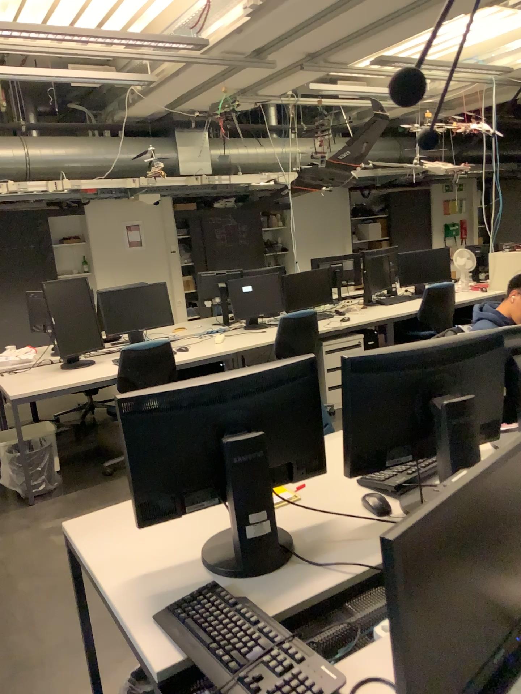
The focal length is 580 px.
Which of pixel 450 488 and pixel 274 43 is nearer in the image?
pixel 450 488

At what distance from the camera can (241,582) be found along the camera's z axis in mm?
1388

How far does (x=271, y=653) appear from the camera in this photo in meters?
1.12

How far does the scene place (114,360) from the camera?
409cm

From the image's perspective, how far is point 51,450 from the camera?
3.82m

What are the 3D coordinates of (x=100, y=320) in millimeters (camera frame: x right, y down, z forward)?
(-1224, -150, 4441)

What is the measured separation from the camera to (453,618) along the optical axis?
939 millimetres

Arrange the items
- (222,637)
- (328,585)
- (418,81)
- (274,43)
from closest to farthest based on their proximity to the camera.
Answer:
(418,81), (222,637), (328,585), (274,43)

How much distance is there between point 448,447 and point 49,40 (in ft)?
10.5

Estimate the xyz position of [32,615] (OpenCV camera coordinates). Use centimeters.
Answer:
(-99, 120, 251)

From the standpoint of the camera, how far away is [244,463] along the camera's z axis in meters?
1.40

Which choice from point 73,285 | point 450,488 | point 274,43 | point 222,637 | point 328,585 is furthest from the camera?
point 73,285

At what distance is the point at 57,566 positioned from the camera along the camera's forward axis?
2.86 metres

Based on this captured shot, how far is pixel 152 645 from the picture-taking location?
123cm

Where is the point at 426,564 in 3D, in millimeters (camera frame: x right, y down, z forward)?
(253, 341, 875)

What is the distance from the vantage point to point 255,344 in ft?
15.2

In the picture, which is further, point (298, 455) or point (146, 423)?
point (298, 455)

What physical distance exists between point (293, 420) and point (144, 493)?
435 mm

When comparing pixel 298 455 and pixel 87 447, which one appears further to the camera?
pixel 87 447

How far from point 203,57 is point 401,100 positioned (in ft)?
12.7

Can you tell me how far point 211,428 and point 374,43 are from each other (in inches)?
145

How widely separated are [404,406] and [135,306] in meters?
3.28

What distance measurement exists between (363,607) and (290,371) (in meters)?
0.60
